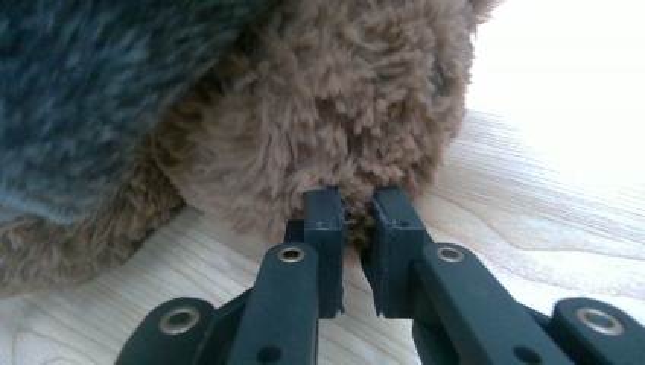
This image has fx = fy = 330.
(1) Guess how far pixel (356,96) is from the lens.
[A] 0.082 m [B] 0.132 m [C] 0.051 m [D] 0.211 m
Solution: A
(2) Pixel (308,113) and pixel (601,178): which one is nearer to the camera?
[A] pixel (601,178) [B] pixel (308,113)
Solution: B
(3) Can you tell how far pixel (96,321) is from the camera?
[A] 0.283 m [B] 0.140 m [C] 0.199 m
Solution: B
